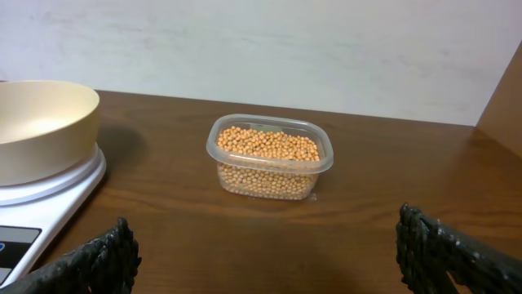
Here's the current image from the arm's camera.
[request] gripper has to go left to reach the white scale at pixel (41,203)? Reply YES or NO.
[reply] YES.
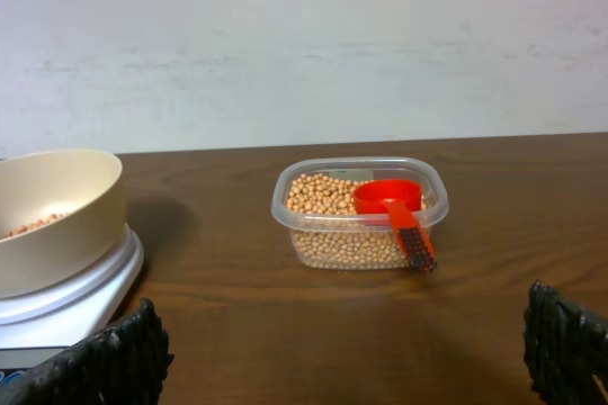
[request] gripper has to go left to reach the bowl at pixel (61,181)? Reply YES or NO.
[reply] YES.
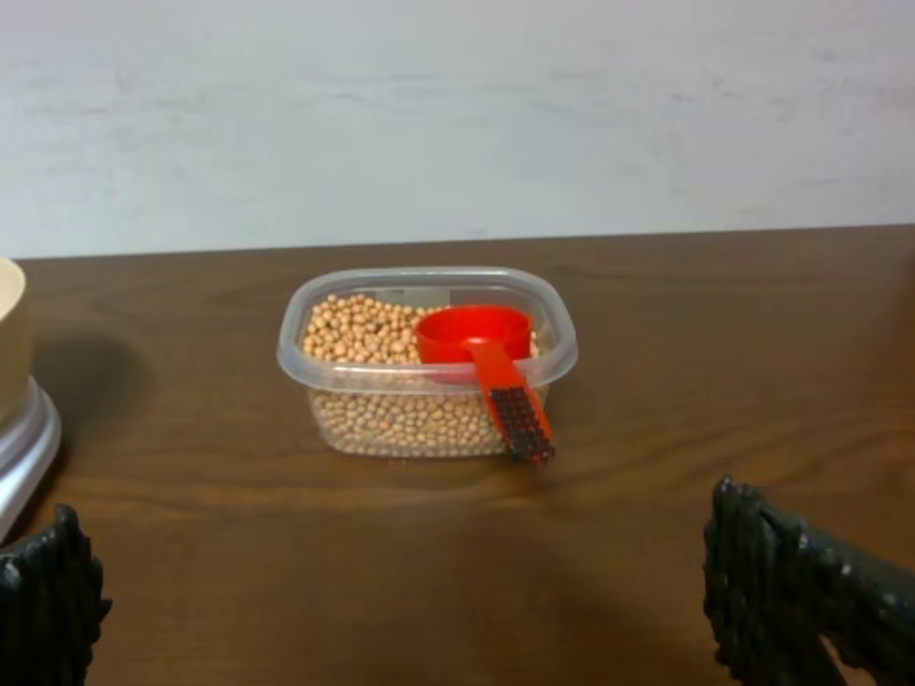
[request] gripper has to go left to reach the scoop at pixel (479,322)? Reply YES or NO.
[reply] NO.
